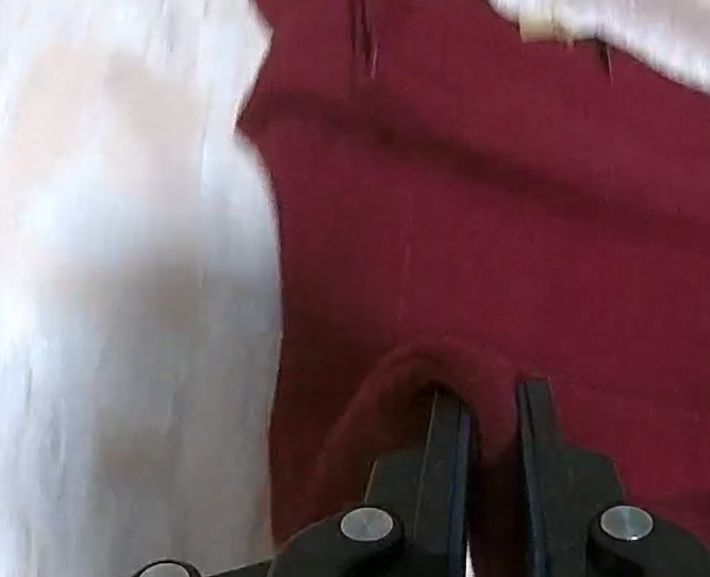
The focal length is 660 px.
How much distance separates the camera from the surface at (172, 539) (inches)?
approx. 7.5 inches
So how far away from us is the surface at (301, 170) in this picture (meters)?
approx. 0.278 meters
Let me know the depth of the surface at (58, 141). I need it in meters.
approx. 0.243 meters
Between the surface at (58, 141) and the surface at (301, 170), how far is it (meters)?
approx. 0.106 meters
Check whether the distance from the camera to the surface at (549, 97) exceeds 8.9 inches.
yep
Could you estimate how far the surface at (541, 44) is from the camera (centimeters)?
approx. 38.2 centimeters
